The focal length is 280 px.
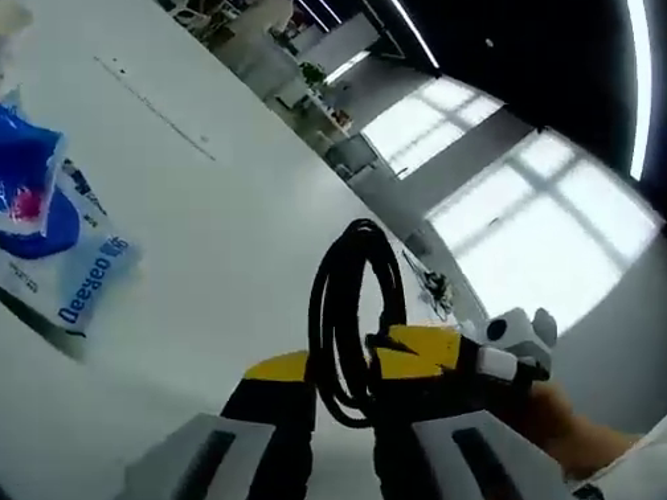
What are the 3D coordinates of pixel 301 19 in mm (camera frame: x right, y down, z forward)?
(-738, -4763, 4317)

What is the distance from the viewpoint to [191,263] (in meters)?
0.256

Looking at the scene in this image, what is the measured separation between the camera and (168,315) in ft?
0.661

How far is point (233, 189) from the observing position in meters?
0.405

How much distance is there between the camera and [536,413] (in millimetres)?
155

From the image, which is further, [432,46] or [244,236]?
[432,46]

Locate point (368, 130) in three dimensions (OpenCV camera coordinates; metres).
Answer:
(0.555, -1.911, 4.160)

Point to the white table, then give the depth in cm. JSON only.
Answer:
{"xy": [216, 218], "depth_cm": 33.2}

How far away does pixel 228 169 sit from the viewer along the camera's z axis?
421 millimetres

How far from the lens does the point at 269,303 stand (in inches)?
12.86

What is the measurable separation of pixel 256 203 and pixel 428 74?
4.871 m

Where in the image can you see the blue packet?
[4, 185]

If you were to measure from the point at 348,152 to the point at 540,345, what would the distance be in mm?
2967

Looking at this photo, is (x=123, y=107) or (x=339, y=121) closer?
(x=123, y=107)

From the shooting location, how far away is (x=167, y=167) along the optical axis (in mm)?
295

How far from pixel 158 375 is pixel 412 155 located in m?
3.576

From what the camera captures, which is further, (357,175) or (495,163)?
(357,175)

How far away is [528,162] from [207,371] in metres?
2.973

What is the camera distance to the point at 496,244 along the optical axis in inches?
83.37
